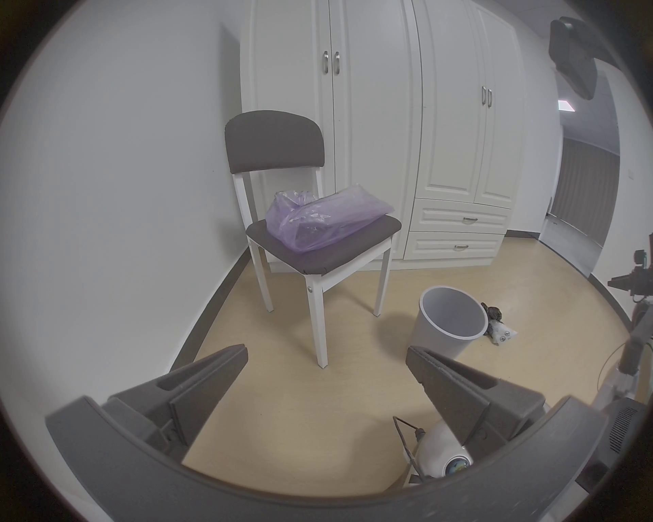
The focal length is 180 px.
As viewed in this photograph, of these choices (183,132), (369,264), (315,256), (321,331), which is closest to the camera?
(315,256)

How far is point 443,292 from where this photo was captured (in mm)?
548

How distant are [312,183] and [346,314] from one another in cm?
61.1

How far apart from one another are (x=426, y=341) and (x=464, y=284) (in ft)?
2.275

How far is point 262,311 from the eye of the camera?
2.612 feet

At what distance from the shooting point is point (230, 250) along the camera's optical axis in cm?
95.6

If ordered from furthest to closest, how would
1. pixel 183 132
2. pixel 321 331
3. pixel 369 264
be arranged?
1. pixel 369 264
2. pixel 183 132
3. pixel 321 331

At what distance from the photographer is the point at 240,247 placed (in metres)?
1.088

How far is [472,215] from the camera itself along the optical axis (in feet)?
2.718

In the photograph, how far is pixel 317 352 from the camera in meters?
0.513

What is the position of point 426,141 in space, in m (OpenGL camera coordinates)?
(0.462, 0.557, -0.648)

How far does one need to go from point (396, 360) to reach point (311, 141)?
88.2 centimetres

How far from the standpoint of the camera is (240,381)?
1.655ft

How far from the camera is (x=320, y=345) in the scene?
1.568 ft

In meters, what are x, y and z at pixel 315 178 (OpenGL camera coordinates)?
(-0.048, 0.352, -0.706)

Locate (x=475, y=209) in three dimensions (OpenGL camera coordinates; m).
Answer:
(0.868, 0.304, -0.809)

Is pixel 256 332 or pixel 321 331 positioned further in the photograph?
pixel 256 332

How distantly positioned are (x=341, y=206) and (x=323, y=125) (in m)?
0.538

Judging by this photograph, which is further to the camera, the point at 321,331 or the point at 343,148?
the point at 343,148

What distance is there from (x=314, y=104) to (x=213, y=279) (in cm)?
91.8

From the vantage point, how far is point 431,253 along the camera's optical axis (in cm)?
97.3

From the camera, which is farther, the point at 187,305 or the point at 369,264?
the point at 369,264

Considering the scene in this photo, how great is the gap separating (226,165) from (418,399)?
1412mm
